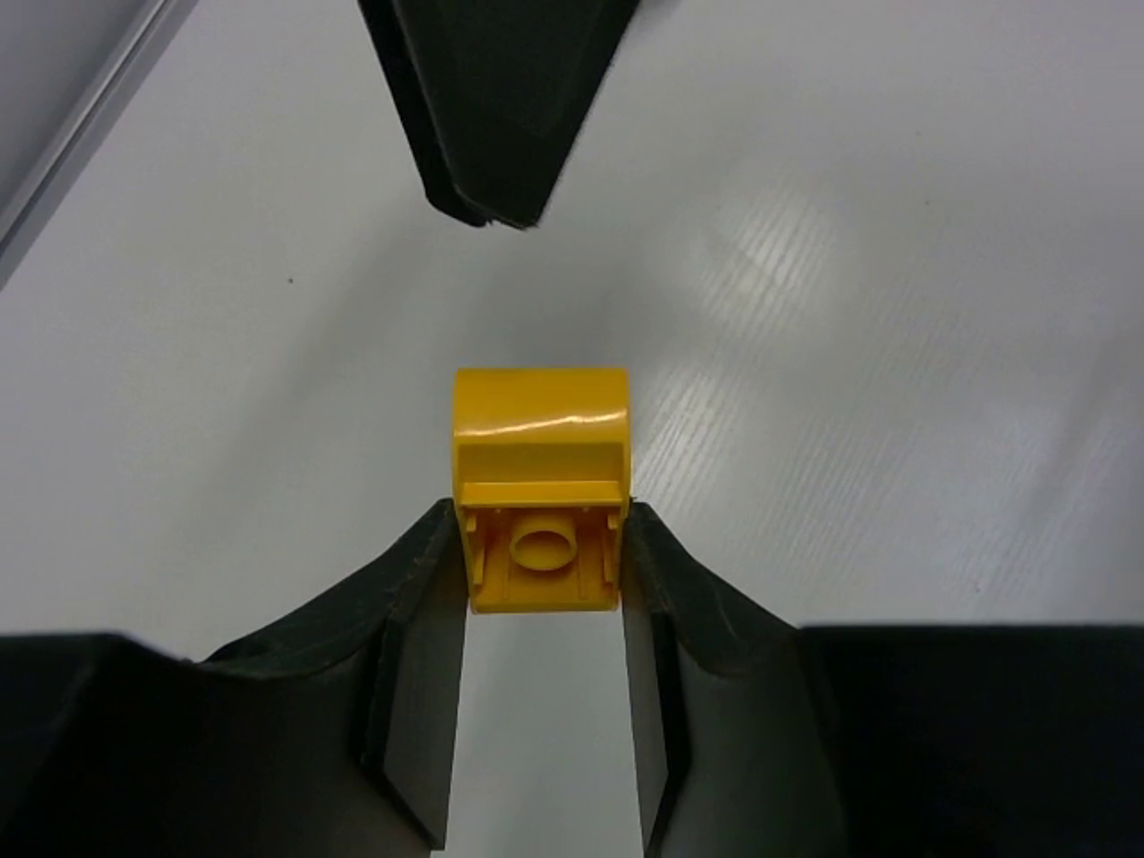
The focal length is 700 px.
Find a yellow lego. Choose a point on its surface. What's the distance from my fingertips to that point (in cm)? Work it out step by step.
Where the fingertips would meet: pixel (546, 517), depth ≈ 14.9 cm
Yellow lego: pixel (542, 437), depth ≈ 12.1 cm
Forward = object depth - fingertip depth = 12.1 - 14.9 = -2.8 cm
Right of the fingertips ≈ 0.1 cm
Down from the fingertips ≈ -1.7 cm
Distance = √(forward² + right² + down²) = √((-2.8)² + 0.1² + (-1.7)²) = 3.3 cm
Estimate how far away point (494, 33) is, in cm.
8.9
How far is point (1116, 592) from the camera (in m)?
0.343
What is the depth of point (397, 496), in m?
0.381
